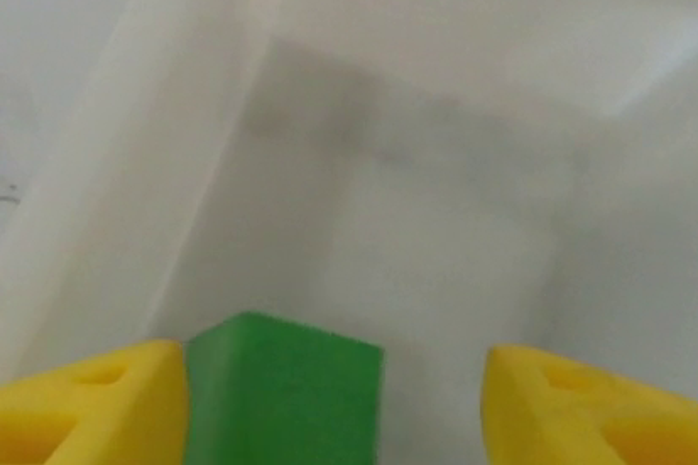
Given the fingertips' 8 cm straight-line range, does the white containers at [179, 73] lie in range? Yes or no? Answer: Yes
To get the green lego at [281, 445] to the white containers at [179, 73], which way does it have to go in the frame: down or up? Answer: Up
